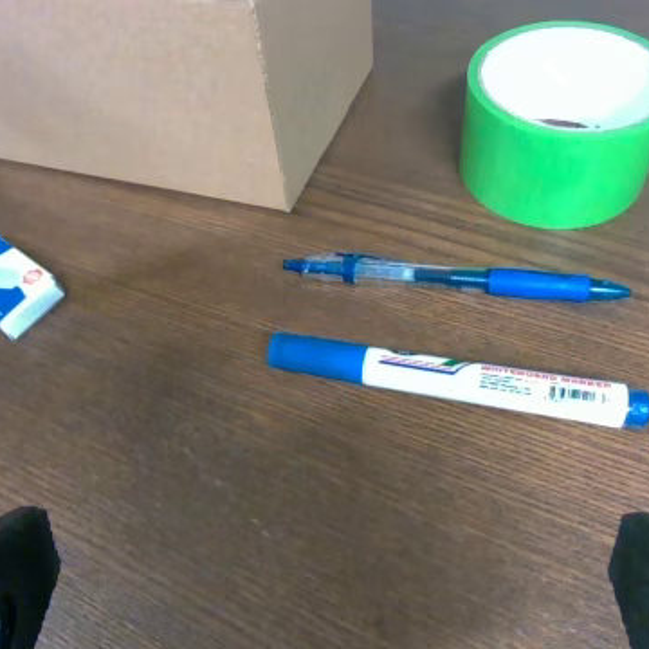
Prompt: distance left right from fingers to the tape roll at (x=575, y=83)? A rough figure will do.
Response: I need to move sideways to line up with the tape roll at (x=575, y=83), and the move is 5 inches to the right.

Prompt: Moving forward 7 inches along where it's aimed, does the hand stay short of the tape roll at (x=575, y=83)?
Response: yep

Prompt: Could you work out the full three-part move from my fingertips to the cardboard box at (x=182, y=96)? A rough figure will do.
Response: From the current fingertip position, the cardboard box at (x=182, y=96) is reached by moving 3 inches to the left, 2 inches up and 8 inches forward.

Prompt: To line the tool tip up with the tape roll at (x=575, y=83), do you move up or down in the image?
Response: In the wrist camera frame, the gripper points at the tape roll at (x=575, y=83) by going up.

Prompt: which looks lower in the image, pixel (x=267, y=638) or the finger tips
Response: Pixel (x=267, y=638) is lower in the image.

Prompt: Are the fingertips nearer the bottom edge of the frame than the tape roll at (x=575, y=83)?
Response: Yep.

